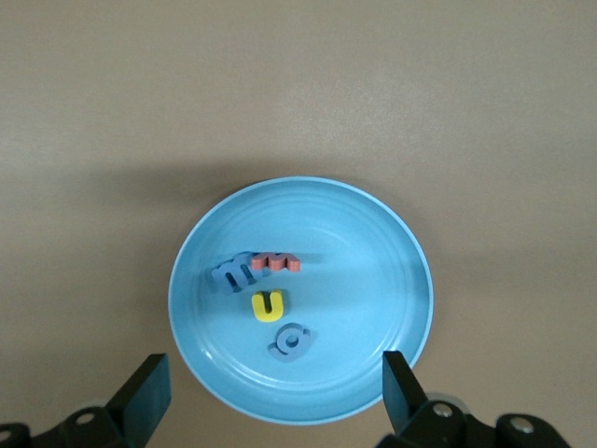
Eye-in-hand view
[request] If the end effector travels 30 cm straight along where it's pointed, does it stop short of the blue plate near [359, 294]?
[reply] No.
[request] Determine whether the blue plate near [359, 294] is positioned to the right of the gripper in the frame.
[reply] Yes.
